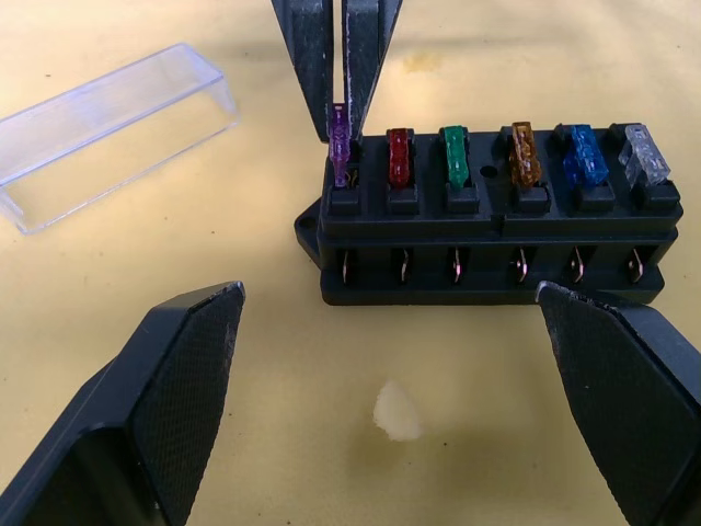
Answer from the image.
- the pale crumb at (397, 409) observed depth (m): 0.11
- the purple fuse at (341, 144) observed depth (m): 0.11
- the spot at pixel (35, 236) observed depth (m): 0.15
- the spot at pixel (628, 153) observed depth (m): 0.12
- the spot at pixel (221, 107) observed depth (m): 0.18
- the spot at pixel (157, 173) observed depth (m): 0.16
